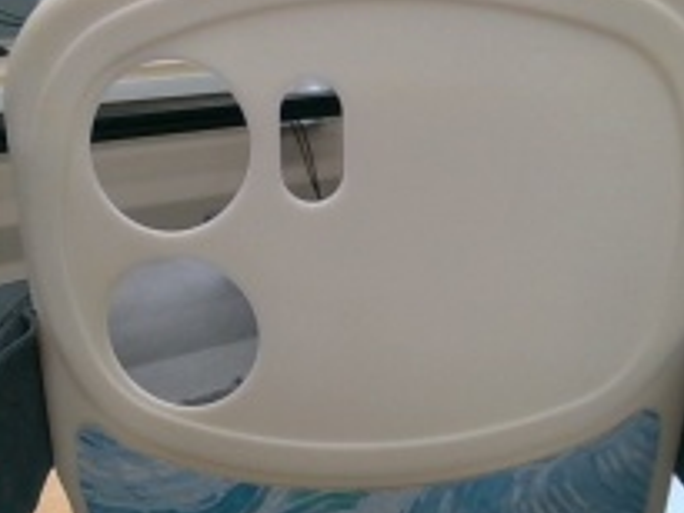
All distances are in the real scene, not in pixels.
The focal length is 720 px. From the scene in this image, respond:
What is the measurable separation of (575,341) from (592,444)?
1.3cm

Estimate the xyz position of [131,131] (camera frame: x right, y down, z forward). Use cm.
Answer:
(-31.9, -18.9, 107.3)

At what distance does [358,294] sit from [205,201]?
1.52m

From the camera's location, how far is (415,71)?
2.83 inches

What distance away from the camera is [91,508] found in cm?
8.0

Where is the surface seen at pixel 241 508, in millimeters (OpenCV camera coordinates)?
(-11, 28, 80)

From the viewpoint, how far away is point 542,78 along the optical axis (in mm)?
73

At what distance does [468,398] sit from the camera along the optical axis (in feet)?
0.27

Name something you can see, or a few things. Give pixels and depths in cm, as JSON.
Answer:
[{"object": "cream phone case", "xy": [372, 324], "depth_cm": 7.8}]

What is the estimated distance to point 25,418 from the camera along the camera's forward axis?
0.256 ft

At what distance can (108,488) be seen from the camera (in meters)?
0.08

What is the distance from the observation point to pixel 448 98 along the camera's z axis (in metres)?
0.07

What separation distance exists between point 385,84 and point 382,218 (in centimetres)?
1.3

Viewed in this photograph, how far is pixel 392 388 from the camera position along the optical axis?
0.08m

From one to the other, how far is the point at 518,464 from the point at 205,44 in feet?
0.19
